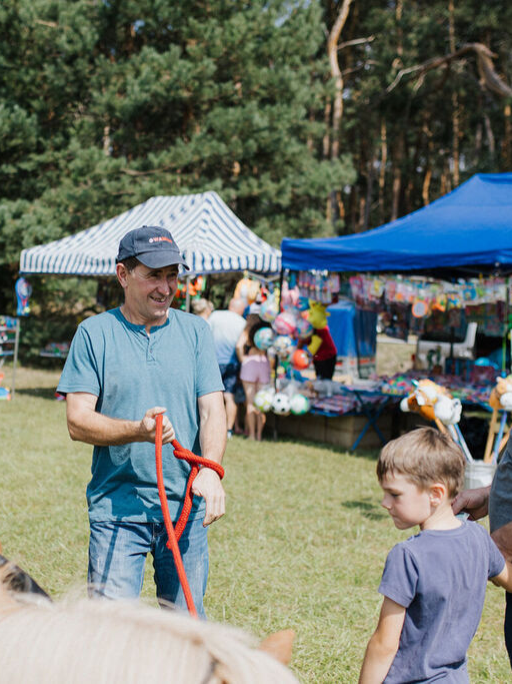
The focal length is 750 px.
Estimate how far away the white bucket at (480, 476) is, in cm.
550.8
